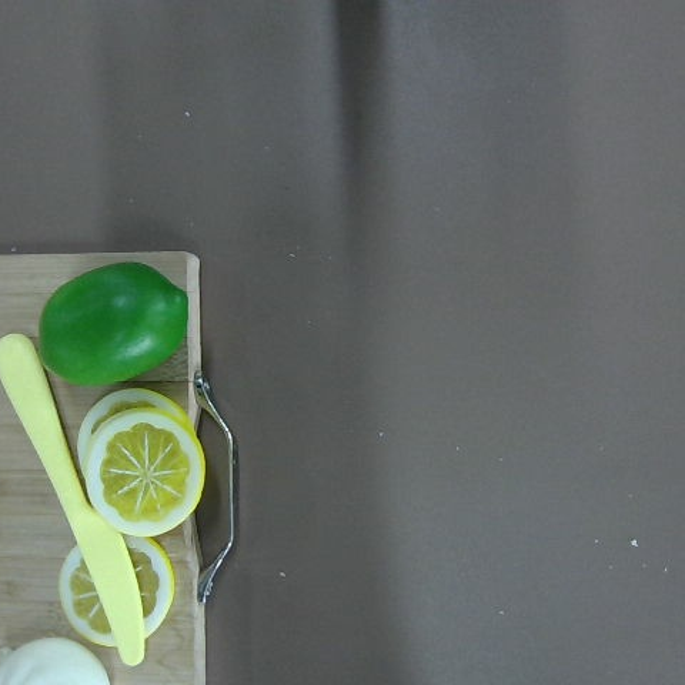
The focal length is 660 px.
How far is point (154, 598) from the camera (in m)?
0.322
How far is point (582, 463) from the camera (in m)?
0.326
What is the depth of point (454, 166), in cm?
33.0
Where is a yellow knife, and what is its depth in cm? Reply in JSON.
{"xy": [70, 493], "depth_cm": 32.0}
